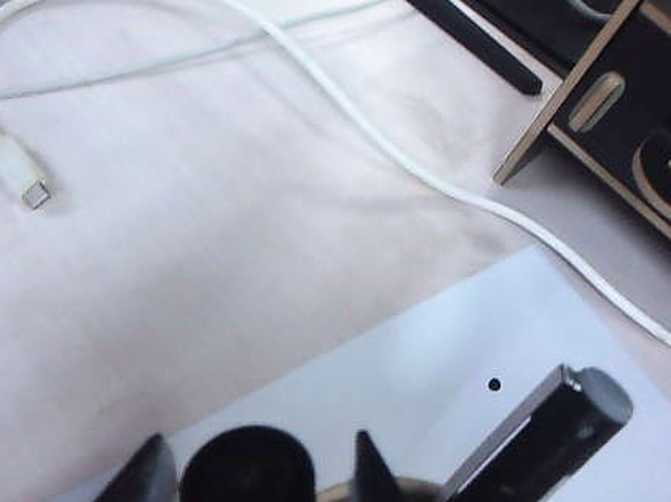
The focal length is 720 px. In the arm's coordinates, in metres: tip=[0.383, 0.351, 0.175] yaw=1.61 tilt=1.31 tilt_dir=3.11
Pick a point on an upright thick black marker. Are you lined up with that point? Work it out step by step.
Upright thick black marker: at (247, 482)
Spot straight below the gripper: (258, 459)
Offset right in the picture ~ -0.001 m
Offset up in the picture ~ -0.003 m
Picture right, in the arm's axes = (cos(yaw), sin(yaw)) = (cos(1.61), sin(1.61)) = (-0.039, 0.999)
Picture up, in the arm's axes = (-sin(yaw), cos(yaw)) = (-0.999, -0.039)
Move = offset right * picture right + offset up * picture up = -0.001 * (-0.039, 0.999) + (-0.003) * (-0.999, -0.039) = (0.003, -0.001) m
New position = tip + move = (0.383, 0.351) + (0.003, -0.001) = (0.386, 0.350) m
Length of the move = sqrt(0.003**2 + (-0.001)**2) = 0.003 m
Lined up (within 0.02 m)? 0.003 < 0.02, so yes
